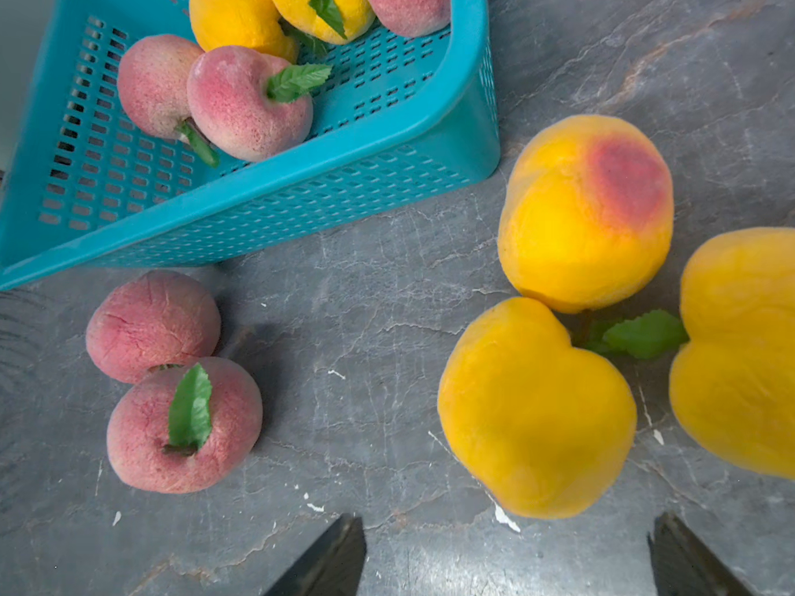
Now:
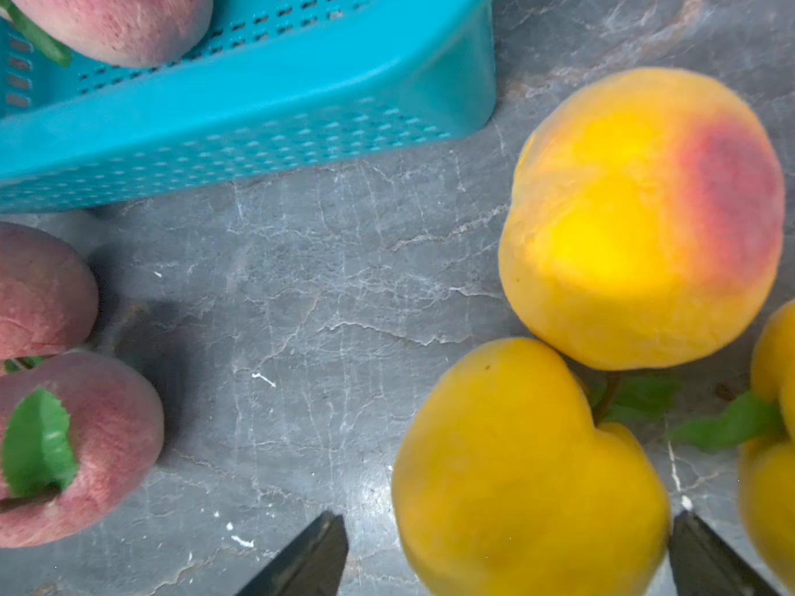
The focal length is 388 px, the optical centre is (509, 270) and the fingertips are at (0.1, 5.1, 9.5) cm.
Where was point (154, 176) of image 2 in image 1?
[263, 229]
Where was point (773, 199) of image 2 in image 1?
[657, 181]
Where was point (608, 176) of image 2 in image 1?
[547, 174]
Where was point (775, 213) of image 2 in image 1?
[658, 189]
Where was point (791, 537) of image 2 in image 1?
[705, 399]
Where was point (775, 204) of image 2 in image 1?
[658, 184]
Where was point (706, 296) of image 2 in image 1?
[611, 237]
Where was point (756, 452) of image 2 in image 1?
[680, 357]
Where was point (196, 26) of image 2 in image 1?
[302, 132]
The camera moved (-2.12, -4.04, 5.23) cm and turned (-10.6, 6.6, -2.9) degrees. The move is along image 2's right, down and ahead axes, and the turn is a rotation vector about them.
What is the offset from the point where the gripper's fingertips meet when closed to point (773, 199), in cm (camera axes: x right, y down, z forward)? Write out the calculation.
Match in image 1: (657, 181)
Lens distortion: small
With the camera's turn undone = (657, 181) rotated by (10.6, -6.6, 2.9) degrees = (621, 113)
Parallax in x = 621 − 773 = -152 px
Pixels from centre = 621 − 509 = 112 px
Depth = (focal length × move right − pixels from centre × move ahead) / parallax = (388 × (-2.12) − 112 × 5.23) / (-152) = (-822.56 − 585.76) / (-152) = -1408.32 / (-152) = 9.3 cm
Right of the camera = (x − centre x) × depth / focal length = (773 − 509) × 9.3 / 388 = 6.3 cm
Down from the camera = (y − centre y) × depth / focal length = (199 − 270) × 9.3 / 388 = -1.7 cm
Offset = (right, down, depth) − fingertips = (6.3, -1.7, 9.3) − (0.1, 5.1, 9.5) = (6.2, -6.8, -0.2) cm
Would closing now pinch that exact spot? no
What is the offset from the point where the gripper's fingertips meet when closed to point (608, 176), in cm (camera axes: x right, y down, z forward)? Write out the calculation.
Match in image 1: (547, 174)
Lens distortion: small
With the camera's turn undone = (547, 174) rotated by (10.6, -6.6, 2.9) degrees = (510, 95)
Parallax in x = 510 − 608 = -98 px
Pixels from centre = 510 − 509 = 1 px
Depth = (focal length × move right − pixels from centre × move ahead) / parallax = (388 × (-2.12) − 1 × 5.23) / (-98) = (-822.56 − 5.23) / (-98) = -827.79 / (-98) = 8.4 cm
Right of the camera ≈ 2.2 cm
Down from the camera ≈ -1.9 cm
Offset = (right, down, depth) − fingertips = (2.2, -1.9, 8.4) − (0.1, 5.1, 9.5) = (2.1, -7.0, -1.1) cm
Would closing now pinch that exact spot? no
